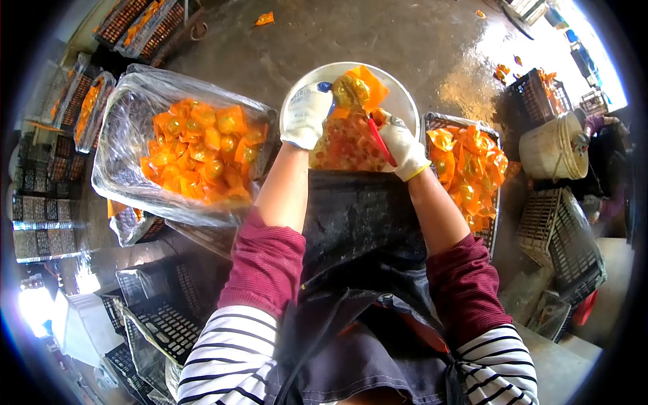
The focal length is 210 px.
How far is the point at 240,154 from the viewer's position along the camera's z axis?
47.9 centimetres

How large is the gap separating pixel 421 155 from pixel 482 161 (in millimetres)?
364

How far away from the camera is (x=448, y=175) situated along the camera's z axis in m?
0.497

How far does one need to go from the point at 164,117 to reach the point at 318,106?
495mm

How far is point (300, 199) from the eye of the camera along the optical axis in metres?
0.297

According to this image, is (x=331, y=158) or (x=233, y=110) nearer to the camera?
(x=233, y=110)

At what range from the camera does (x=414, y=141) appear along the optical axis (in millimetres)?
320

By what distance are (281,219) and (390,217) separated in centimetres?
18.2

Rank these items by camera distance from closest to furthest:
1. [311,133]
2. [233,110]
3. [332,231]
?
1. [311,133]
2. [332,231]
3. [233,110]

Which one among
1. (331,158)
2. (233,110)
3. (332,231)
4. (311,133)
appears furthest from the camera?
(331,158)

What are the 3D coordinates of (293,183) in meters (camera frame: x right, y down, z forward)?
(-0.044, -0.018, 0.286)

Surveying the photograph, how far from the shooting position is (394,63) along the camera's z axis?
2.516 ft

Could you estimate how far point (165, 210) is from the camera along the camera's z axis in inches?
15.70

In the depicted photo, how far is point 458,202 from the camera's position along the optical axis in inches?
19.51

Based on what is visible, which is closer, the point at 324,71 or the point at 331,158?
the point at 324,71

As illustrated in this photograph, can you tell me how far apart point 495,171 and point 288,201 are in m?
0.628

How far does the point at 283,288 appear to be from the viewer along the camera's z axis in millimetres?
217

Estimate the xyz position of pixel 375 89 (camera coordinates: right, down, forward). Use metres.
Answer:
(0.086, -0.184, 0.316)

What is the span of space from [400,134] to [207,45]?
1.353 m

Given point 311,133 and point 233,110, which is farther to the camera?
point 233,110

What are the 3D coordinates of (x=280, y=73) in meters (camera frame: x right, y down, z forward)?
(-0.205, -0.562, 0.805)

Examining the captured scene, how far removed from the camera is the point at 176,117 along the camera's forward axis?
1.448 feet

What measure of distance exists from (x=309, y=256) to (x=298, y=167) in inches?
6.42
